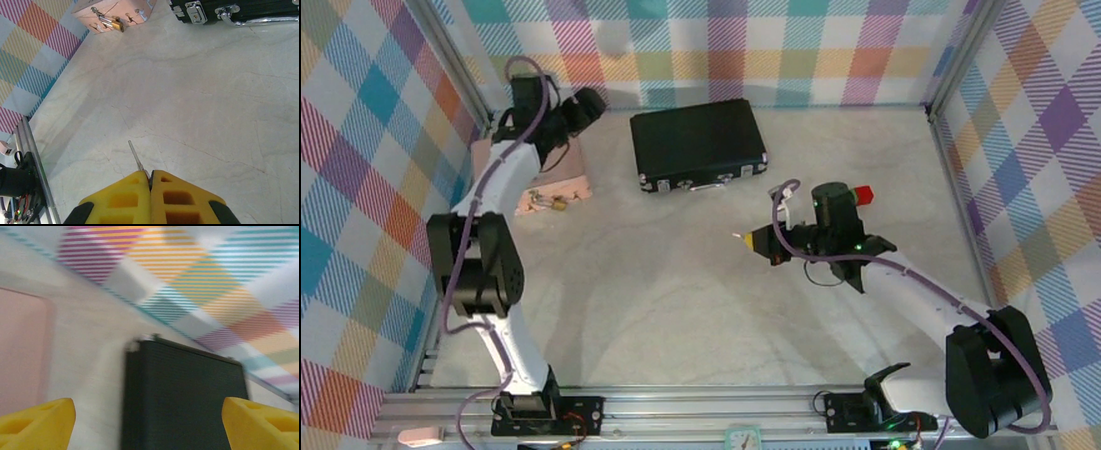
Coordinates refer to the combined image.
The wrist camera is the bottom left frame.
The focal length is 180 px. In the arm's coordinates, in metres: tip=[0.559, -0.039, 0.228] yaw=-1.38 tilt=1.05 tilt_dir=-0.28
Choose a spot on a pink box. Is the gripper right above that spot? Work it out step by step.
Pink box: pixel (21, 352)
Spot straight below the gripper: (53, 417)
Error right in the picture ≈ -0.054 m
Error up in the picture ≈ 0.076 m
Picture right, in the arm's axes = (cos(yaw), sin(yaw)) = (cos(-1.38), sin(-1.38)) = (0.190, -0.982)
Picture up, in the arm's axes = (-sin(yaw), cos(yaw)) = (0.982, 0.190)
Move = error right · picture right + error up · picture up = -0.054 · (0.190, -0.982) + 0.076 · (0.982, 0.190) = (0.064, 0.067) m
New position = tip + move = (0.559, -0.039) + (0.064, 0.067) = (0.623, 0.028) m
Distance to move = √(0.064² + 0.067²) = 0.093 m
Lined up (within 0.02 m)? 0.093 ≥ 0.02, so no
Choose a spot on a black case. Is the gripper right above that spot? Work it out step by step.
Black case: pixel (187, 398)
Spot straight below the gripper: (53, 417)
Error right in the picture ≈ 0.173 m
Error up in the picture ≈ 0.026 m
Picture right, in the arm's axes = (cos(yaw), sin(yaw)) = (cos(-1.38), sin(-1.38)) = (0.190, -0.982)
Picture up, in the arm's axes = (-sin(yaw), cos(yaw)) = (0.982, 0.190)
Move = error right · picture right + error up · picture up = 0.173 · (0.190, -0.982) + 0.026 · (0.982, 0.190) = (0.058, -0.165) m
New position = tip + move = (0.559, -0.039) + (0.058, -0.165) = (0.617, -0.204) m
Distance to move = √(0.058² + (-0.165)²) = 0.175 m
Lined up (within 0.02 m)? 0.175 ≥ 0.02, so no
